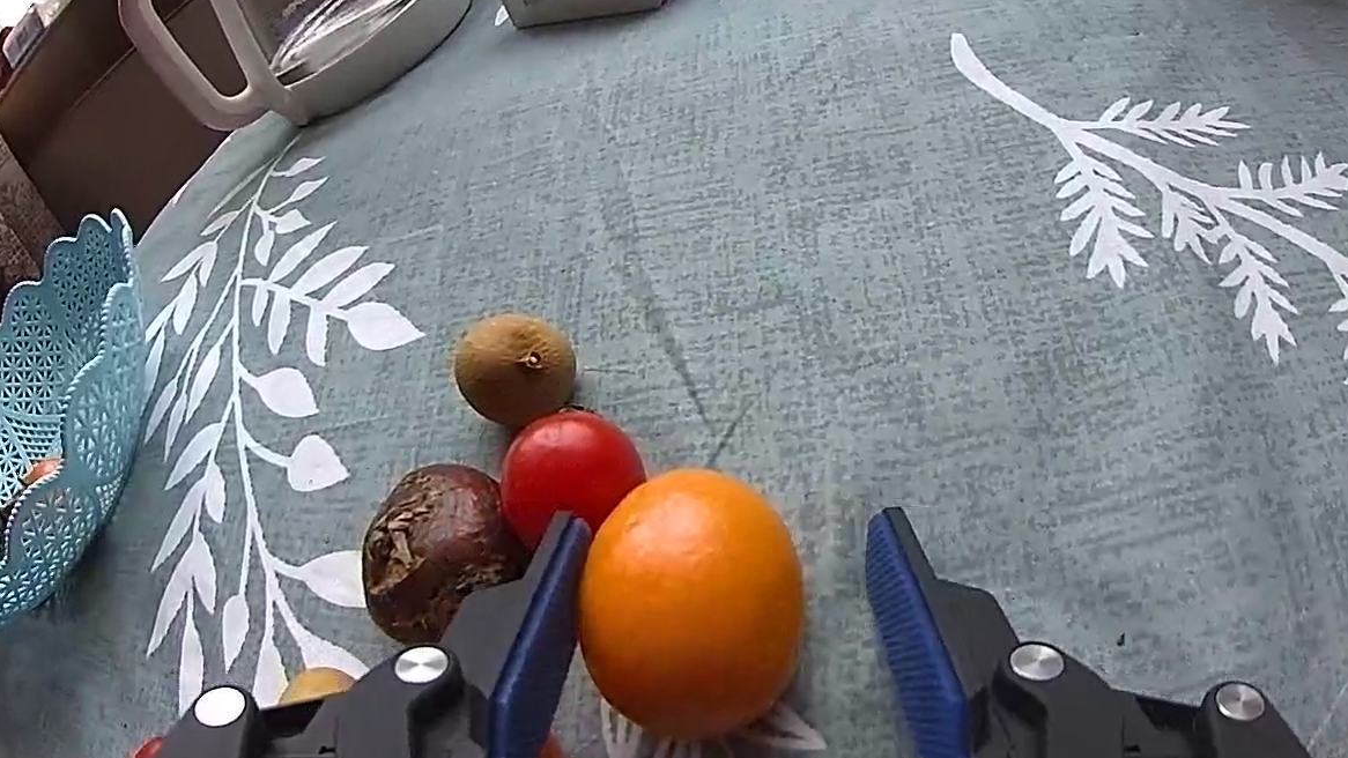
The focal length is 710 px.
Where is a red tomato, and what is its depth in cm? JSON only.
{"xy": [571, 461], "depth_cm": 13.1}
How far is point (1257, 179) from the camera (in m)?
0.146
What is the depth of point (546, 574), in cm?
9.9
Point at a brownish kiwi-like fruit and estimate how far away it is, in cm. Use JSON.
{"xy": [513, 362], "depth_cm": 15.5}
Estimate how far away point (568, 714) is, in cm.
12.2
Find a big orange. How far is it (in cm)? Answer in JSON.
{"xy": [693, 592], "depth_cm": 9.8}
